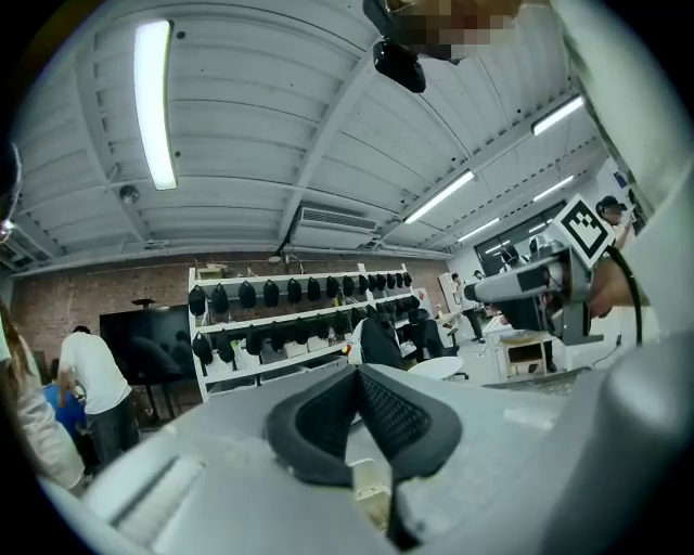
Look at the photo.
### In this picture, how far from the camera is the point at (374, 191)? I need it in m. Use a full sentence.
Seen from the camera, the point at (374, 191) lies at a depth of 2.10 metres.

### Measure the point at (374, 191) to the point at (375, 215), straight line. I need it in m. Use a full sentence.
The vector from the point at (374, 191) to the point at (375, 215) has a length of 0.58 metres.

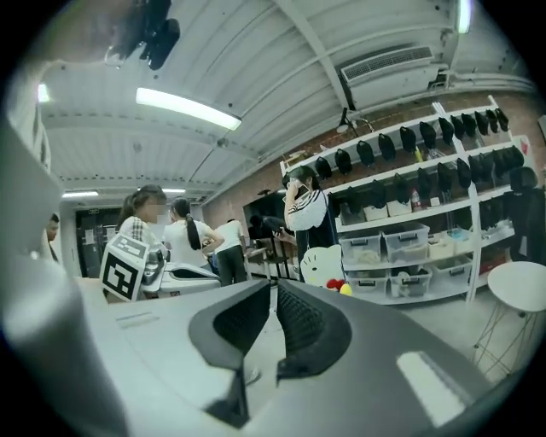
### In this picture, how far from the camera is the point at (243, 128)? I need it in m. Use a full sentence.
Seen from the camera, the point at (243, 128) lies at a depth of 1.90 metres.

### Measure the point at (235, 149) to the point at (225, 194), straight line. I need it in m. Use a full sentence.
The vector from the point at (235, 149) to the point at (225, 194) has a length of 1.89 metres.

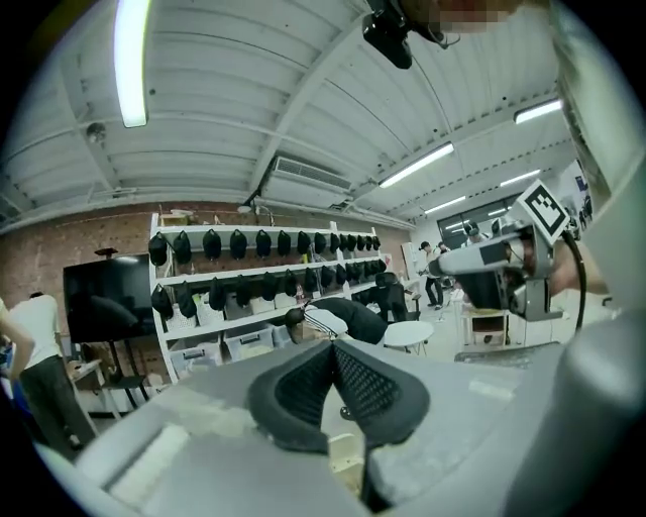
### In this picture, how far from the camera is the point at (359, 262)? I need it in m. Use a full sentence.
Seen from the camera, the point at (359, 262) lies at a depth of 2.22 metres.

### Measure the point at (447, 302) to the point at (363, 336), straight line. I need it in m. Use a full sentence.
The vector from the point at (447, 302) to the point at (363, 336) has a length of 3.44 metres.

